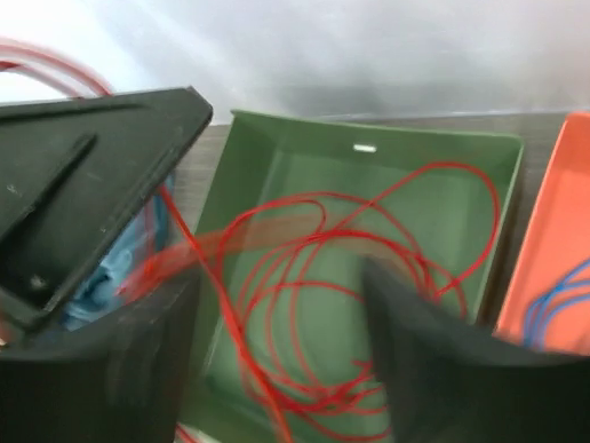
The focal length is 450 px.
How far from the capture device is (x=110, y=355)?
68 mm

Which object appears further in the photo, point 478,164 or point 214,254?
point 214,254

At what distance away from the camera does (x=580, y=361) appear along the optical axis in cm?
4.1

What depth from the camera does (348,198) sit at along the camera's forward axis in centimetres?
31.4

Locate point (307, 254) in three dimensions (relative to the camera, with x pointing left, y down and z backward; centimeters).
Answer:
(-0.8, 2.3, -31.8)

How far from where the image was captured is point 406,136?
0.810 feet

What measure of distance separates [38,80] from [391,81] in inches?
11.79

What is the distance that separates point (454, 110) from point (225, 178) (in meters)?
0.160

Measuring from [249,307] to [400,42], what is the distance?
7.95 inches

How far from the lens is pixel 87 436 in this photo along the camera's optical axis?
2.49 inches

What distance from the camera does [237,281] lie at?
1.104ft

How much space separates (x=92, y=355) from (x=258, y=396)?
0.260 m

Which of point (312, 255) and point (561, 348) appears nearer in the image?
point (561, 348)

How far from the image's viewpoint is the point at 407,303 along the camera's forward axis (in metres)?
0.099

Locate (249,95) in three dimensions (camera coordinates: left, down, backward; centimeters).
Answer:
(3.4, -9.4, -33.3)

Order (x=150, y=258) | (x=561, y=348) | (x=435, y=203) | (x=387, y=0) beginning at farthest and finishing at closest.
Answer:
(x=150, y=258), (x=435, y=203), (x=561, y=348), (x=387, y=0)

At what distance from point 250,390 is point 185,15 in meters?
0.242

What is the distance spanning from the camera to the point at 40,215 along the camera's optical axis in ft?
0.397

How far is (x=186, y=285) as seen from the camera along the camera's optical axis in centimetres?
11.1

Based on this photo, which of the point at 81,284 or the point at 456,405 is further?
the point at 81,284

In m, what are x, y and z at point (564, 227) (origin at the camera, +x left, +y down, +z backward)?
(-0.149, 0.003, -0.247)

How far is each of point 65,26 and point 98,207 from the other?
225mm

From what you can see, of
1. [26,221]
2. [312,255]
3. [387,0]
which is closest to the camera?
[26,221]
